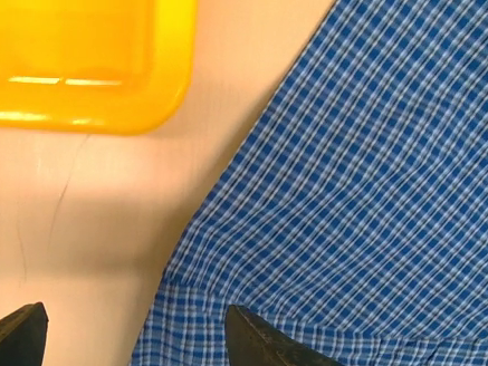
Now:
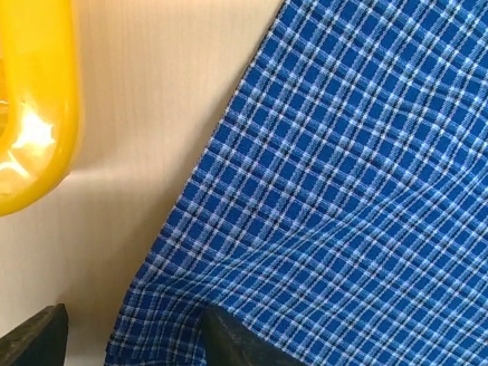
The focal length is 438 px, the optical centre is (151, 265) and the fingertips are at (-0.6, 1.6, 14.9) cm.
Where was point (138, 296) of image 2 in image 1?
[193, 233]
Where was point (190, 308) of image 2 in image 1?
[231, 253]
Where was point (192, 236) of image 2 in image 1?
[237, 190]
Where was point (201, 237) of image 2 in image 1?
[244, 191]
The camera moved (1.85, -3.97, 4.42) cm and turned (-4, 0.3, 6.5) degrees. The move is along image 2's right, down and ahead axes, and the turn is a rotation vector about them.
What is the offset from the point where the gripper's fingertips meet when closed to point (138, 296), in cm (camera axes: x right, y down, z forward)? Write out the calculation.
Same point in image 1: (193, 233)
Lens distortion: small
With the camera's turn undone = (193, 233) rotated by (4, -0.3, -6.5) degrees = (185, 198)
Parallax in y = 198 − 296 = -98 px
Pixels from centre = 198 − 265 = -67 px
Depth = (focal length × move down − pixels from centre × move ahead) ÷ parallax = (438 × (-3.97) − (-67) × 4.42) ÷ (-98) = (-1738.86 − (-296.14)) ÷ (-98) = -1442.72 ÷ (-98) = 14.7 cm
Right of the camera = (x − centre x) × depth ÷ focal length = (138 − 151) × 14.7 ÷ 438 = -0.4 cm
Down from the camera = (y − centre y) × depth ÷ focal length = (296 − 265) × 14.7 ÷ 438 = 1.0 cm
Offset = (right, down, depth) − fingertips = (-0.4, 1.0, 14.7) − (-0.6, 1.6, 14.9) = (0.2, -0.6, -0.2) cm
Is that point where the fingertips would close? yes
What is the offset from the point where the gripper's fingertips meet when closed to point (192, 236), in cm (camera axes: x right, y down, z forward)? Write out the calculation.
Same point in image 1: (237, 190)
Lens distortion: small
With the camera's turn undone = (237, 190) rotated by (4, -0.3, -6.5) degrees = (225, 149)
Parallax in y = 149 − 236 = -87 px
Pixels from centre = 149 − 265 = -116 px
Depth = (focal length × move down − pixels from centre × move ahead) ÷ parallax = (438 × (-3.97) − (-116) × 4.42) ÷ (-87) = (-1738.86 − (-512.72)) ÷ (-87) = -1226.14 ÷ (-87) = 14.1 cm
Right of the camera = (x − centre x) × depth ÷ focal length = (192 − 151) × 14.1 ÷ 438 = 1.3 cm
Down from the camera = (y − centre y) × depth ÷ focal length = (236 − 265) × 14.1 ÷ 438 = -0.9 cm
Offset = (right, down, depth) − fingertips = (1.3, -0.9, 14.1) − (-0.6, 1.6, 14.9) = (1.9, -2.5, -0.8) cm
Is that point where the fingertips would close? no
